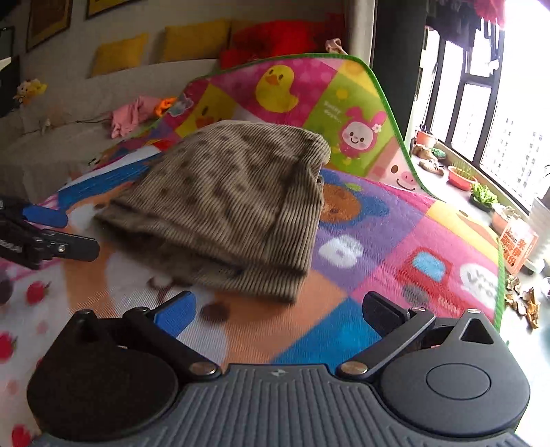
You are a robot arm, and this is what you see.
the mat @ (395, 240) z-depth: 25.8 centimetres.
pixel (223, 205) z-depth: 20.9 centimetres.
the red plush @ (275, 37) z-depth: 81.6 centimetres.
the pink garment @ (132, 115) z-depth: 82.1 centimetres.
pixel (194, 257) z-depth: 20.3 centimetres.
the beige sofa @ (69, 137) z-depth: 81.7 centimetres.
